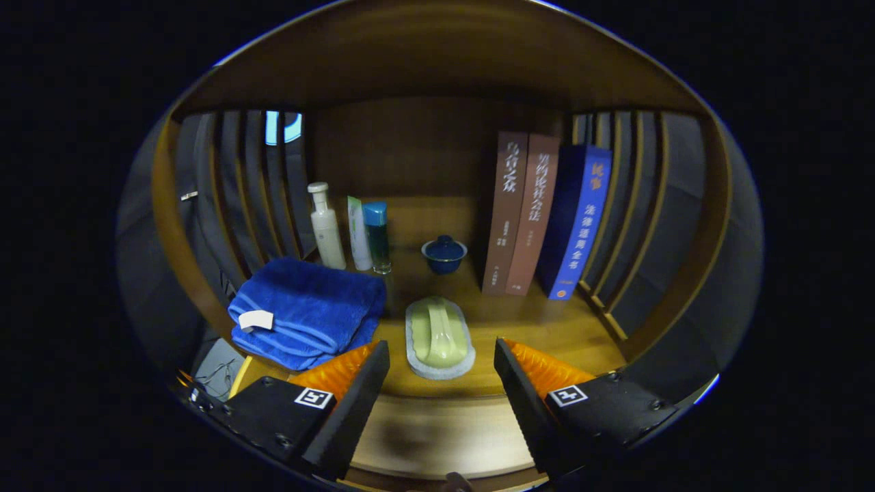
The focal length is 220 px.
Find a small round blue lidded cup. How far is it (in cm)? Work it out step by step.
Pixel: (444, 254)
Edges: (427, 264), (463, 244)
Apparent size = √((463 − 427)² + (264 − 244)²) = 41 px
Real size ≈ 7.1 cm
Depth = focal length × real size / apparent size = 220 × 7.1 / 41 = 38.1 cm
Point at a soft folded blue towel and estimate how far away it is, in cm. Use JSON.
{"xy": [307, 311], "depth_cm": 21.1}
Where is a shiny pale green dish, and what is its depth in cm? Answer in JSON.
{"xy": [439, 334], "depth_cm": 20.9}
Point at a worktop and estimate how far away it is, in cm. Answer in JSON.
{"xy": [547, 329], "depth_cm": 26.6}
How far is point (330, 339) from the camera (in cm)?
18.6
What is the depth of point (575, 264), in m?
0.283
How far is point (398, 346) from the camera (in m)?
0.245
